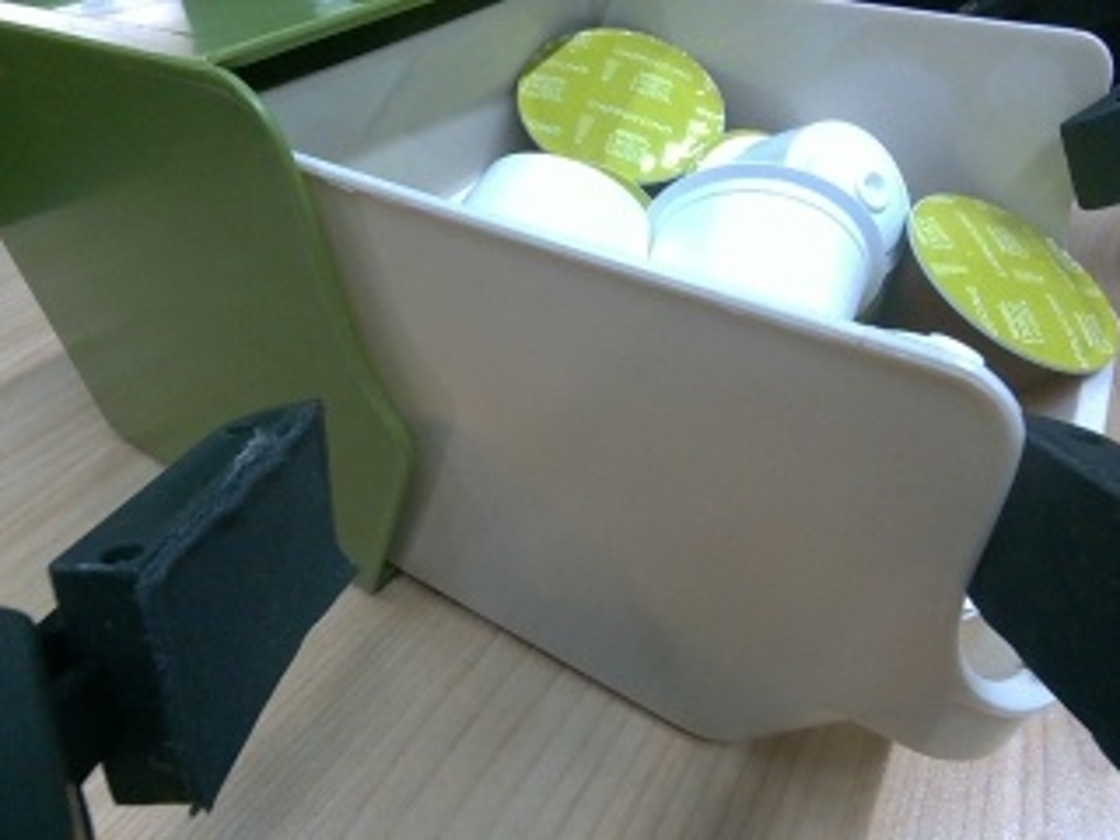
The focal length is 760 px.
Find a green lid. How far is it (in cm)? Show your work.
Location: (617, 96)
Endpoints: (526, 68), (718, 135)
Size in pixels = sqrt((718 - 526)**2 + (135 - 68)**2) = 203 px
Real size ~ 5.2 cm
Depth = focal length * real size / size in pixels = 760 * 5.2 / 203 = 19.5 cm
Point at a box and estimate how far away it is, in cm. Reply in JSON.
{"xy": [698, 491], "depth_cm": 9.9}
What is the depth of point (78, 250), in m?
0.173
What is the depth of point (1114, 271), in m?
0.301
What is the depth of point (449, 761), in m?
0.162
